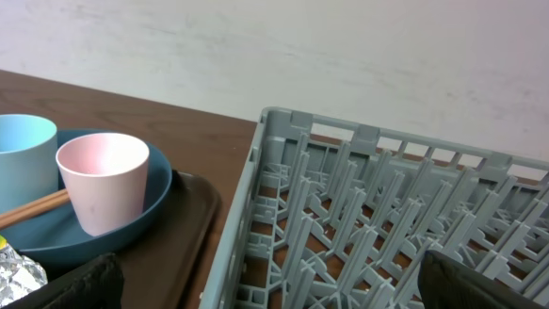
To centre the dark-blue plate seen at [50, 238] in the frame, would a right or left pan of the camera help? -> left
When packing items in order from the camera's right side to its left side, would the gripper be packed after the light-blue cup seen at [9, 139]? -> no
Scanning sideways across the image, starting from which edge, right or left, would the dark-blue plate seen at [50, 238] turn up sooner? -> left
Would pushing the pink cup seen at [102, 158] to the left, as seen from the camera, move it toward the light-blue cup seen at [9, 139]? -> yes
